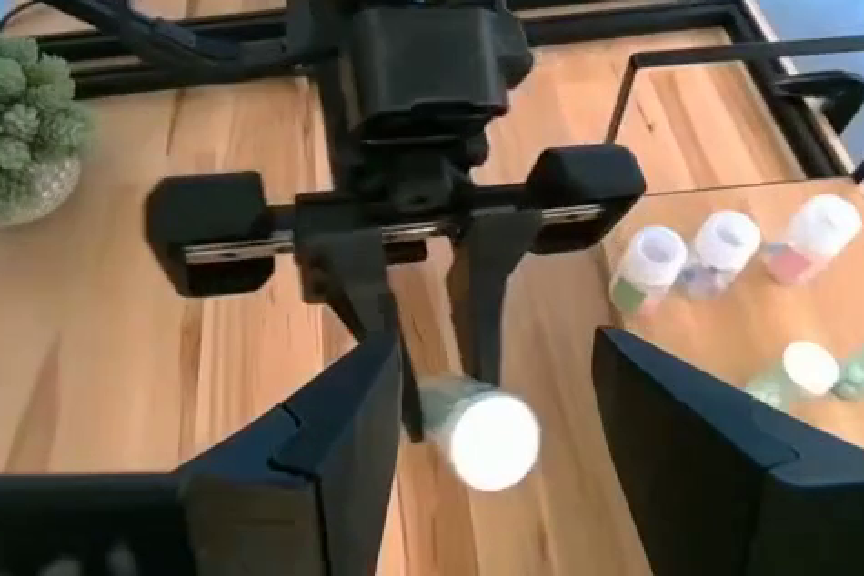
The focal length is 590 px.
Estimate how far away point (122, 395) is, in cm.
40.8
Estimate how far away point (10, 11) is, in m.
0.60
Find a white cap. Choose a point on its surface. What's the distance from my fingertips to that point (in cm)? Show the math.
Where the fingertips would meet: at (510, 349), depth ≈ 10.9 cm
White cap: at (728, 233), depth ≈ 34.3 cm
Ahead = object depth − fingertip depth = 34.3 − 10.9 = 23.4 cm
Right of the fingertips ≈ 15.0 cm
Down from the fingertips ≈ -2.8 cm
Straight-line distance = √(ahead² + right² + down²) = √(23.4² + 15.0² + (-2.8)²) = 27.9 cm
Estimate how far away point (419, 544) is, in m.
0.36
